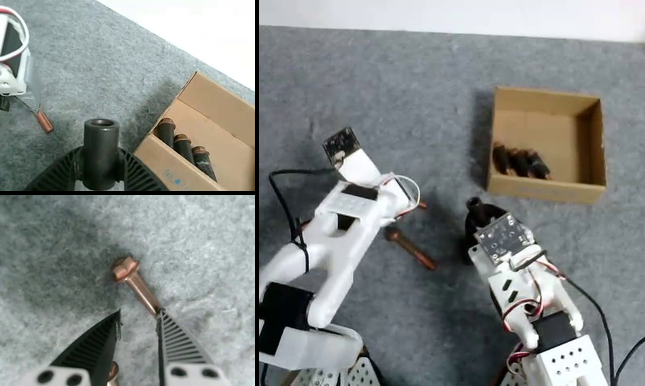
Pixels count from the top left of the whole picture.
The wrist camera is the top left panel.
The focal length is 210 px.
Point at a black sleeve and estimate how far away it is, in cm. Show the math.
Pixel: (101, 135)
Endpoints: (101, 118), (101, 190)
Size in pixels = 190 − 118 = 72 px
Actual size ≈ 4.0 cm
Depth = focal length × actual size / size in pixels = 210 × 4.0 / 72 = 11.7 cm
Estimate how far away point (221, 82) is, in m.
0.369
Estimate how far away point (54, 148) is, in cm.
19.7
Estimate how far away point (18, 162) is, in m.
0.180
